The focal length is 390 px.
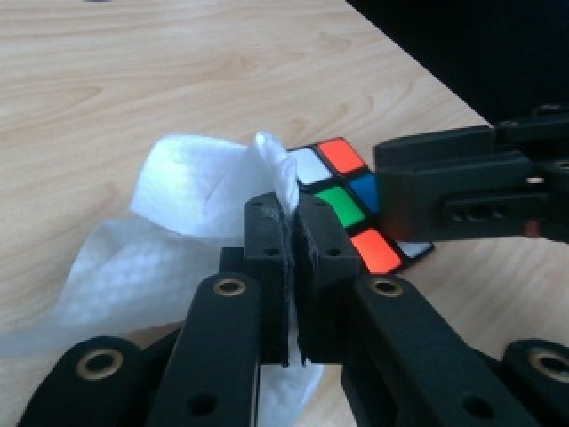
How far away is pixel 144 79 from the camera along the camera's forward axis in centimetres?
21.4

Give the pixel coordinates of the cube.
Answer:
(340, 207)

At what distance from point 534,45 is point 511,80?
73 mm

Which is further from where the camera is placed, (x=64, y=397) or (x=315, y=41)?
(x=315, y=41)

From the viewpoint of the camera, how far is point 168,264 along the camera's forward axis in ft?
0.375

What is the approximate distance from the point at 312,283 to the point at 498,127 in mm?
109

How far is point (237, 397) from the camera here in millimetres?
48

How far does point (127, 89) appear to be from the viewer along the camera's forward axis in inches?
8.02

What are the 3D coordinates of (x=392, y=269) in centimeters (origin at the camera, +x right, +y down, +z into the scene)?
(3.4, 1.8, 12.5)

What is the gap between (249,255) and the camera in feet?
0.252

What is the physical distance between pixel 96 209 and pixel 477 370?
0.487ft

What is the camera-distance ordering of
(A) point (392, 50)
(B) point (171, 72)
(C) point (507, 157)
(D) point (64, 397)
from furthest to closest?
(A) point (392, 50) → (B) point (171, 72) → (C) point (507, 157) → (D) point (64, 397)

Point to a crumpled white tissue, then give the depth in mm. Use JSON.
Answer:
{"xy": [184, 191], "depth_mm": 103}

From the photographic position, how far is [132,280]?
0.114 m

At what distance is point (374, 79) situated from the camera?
318 millimetres

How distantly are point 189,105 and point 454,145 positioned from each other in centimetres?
14.1

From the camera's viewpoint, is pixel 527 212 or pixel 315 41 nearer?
pixel 527 212

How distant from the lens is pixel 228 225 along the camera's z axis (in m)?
0.103

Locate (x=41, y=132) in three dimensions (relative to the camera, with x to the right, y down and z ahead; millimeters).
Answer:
(-111, -37, 167)
